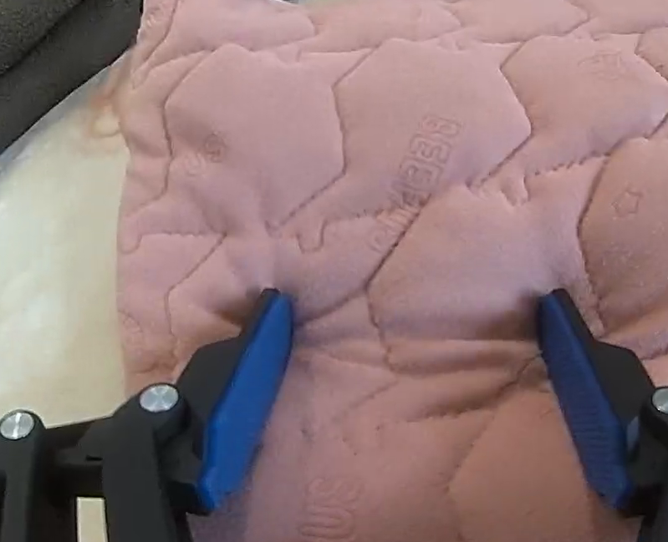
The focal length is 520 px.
how far away is the spot at (525, 149) from the camera in this shot
[centimetres] Answer: approximately 11.6 cm
Work out how far the spot at (256, 173) is from the camera's viewpoint. [centimetres] Answer: approximately 12.5 cm
Please tell me the depth of the spot at (320, 458) as seen from the camera. [centimetres] Answer: approximately 10.3 cm
which is nearer, the spot at (451, 290) or the spot at (38, 478) Answer: the spot at (38, 478)
Could you estimate how far the spot at (61, 196) is from the camera in centimetres? Answer: approximately 23.8 cm
Depth of the spot at (419, 55) from the viewer in centimetres? Answer: approximately 12.9 cm
Kindly provide the distance between the spot at (61, 196) and the spot at (419, 55). [centimetres] Answer: approximately 19.8 cm
